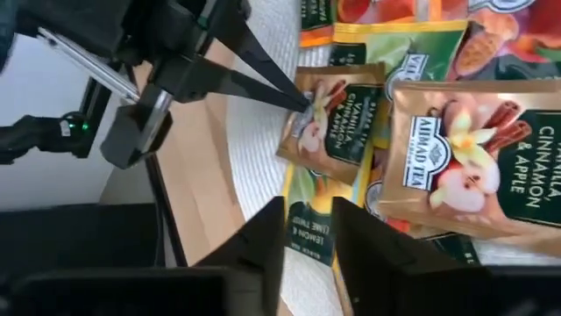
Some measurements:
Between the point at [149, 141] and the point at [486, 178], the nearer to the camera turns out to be the point at [486, 178].
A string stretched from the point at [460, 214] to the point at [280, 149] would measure 118 millimeters.
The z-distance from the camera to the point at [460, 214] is 121 millimeters.
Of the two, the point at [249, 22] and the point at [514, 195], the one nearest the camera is the point at [514, 195].
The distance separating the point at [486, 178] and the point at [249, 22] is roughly 210 millimeters.
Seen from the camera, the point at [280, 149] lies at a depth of 203 millimeters.
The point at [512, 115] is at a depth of 113 millimeters.
